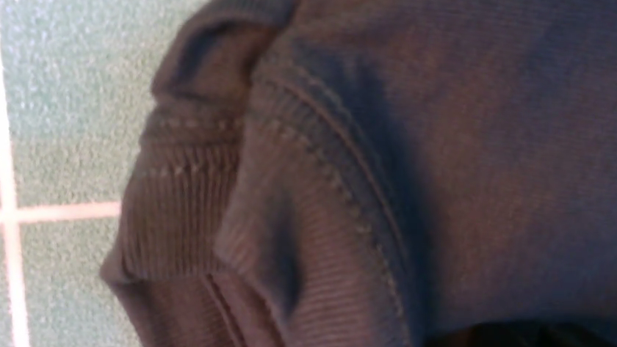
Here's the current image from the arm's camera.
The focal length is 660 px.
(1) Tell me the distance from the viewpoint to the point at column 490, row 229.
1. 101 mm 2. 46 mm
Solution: 1. 101 mm
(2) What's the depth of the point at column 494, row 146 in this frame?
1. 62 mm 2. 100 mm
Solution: 2. 100 mm
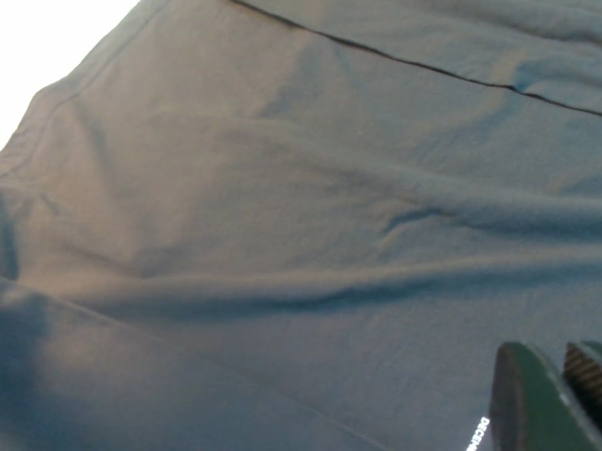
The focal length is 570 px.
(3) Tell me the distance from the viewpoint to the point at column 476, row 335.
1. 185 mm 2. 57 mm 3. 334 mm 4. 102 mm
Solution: 3. 334 mm
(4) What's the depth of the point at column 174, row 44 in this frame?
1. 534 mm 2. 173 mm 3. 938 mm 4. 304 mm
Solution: 1. 534 mm
